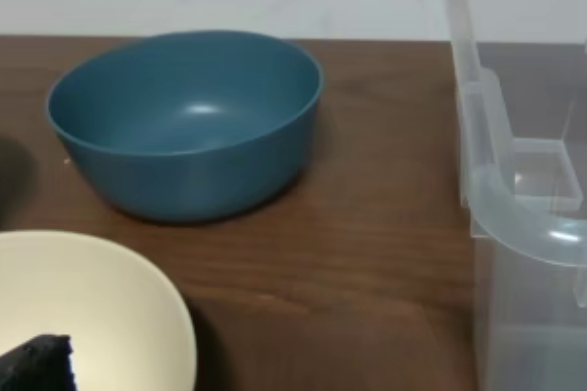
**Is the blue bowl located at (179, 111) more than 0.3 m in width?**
nope

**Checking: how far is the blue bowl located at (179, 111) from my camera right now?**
roughly 0.468 m

